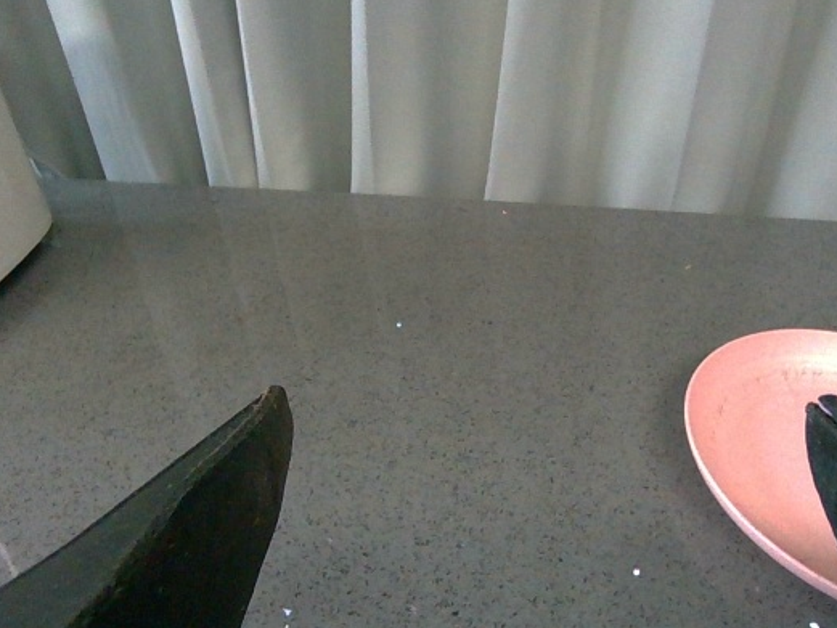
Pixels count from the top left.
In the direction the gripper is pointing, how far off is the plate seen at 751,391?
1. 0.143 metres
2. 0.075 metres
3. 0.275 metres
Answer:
3. 0.275 metres
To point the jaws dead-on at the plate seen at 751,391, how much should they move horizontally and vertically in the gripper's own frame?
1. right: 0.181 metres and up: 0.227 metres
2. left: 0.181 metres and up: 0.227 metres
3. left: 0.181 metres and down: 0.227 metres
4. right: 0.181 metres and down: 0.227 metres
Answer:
4. right: 0.181 metres and down: 0.227 metres
